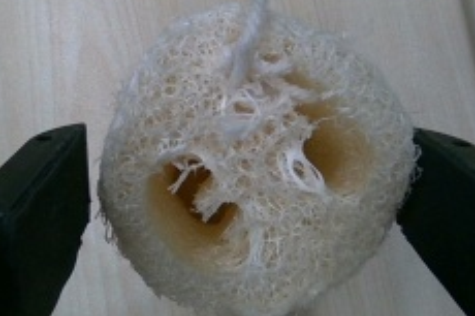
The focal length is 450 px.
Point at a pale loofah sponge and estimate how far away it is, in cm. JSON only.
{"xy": [259, 151], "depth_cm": 8.4}
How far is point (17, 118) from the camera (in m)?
0.17
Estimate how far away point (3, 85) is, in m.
0.17
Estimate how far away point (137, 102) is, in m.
0.08
